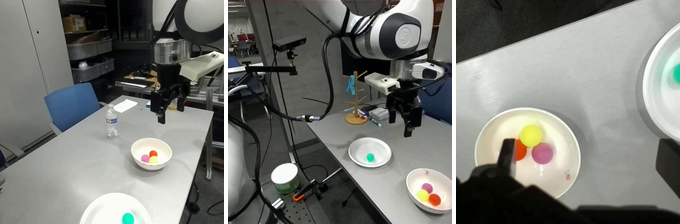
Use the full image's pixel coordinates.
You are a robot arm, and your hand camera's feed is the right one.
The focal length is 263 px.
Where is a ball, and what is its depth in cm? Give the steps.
Pixel: (542, 154)
Opposite edges: (533, 159), (552, 147)
Size in the image = √((552 - 533)² + (159 - 147)²) = 22 px
True size ≈ 4.0 cm
Distance = focal length × true size / size in the image = 263 × 4.0 / 22 = 47.8 cm
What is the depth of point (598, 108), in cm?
47.2
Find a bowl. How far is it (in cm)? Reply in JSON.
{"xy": [560, 181], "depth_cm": 45.9}
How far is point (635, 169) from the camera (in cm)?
50.1
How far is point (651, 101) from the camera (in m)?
0.437
